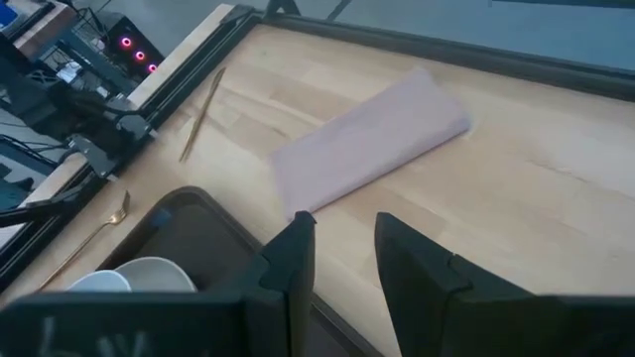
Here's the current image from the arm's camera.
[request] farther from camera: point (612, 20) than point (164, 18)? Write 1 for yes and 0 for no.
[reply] 0
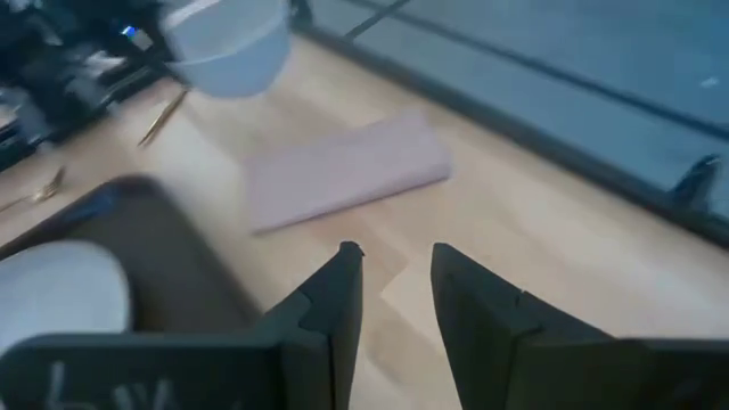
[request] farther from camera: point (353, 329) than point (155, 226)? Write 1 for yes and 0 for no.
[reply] 0
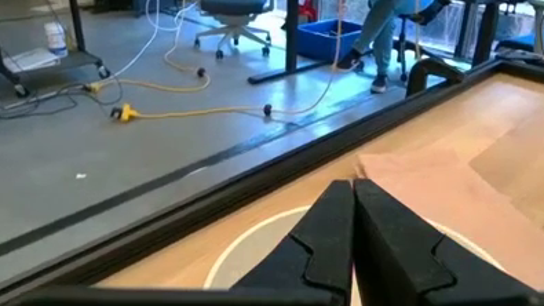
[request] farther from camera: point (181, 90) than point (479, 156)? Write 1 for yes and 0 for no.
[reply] 1
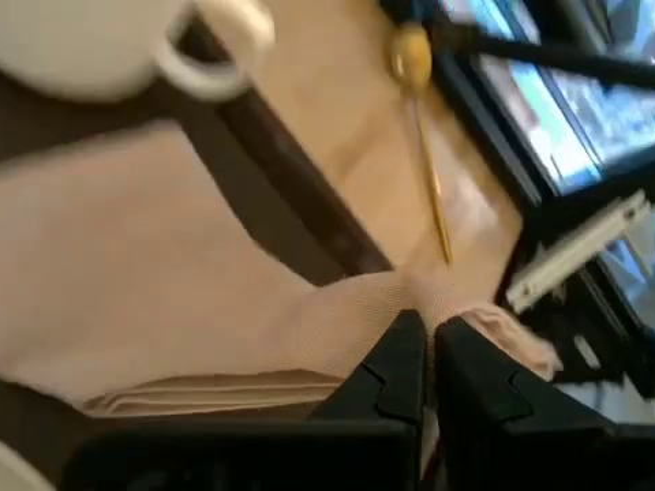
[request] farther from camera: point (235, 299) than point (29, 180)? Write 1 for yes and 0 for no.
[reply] 1
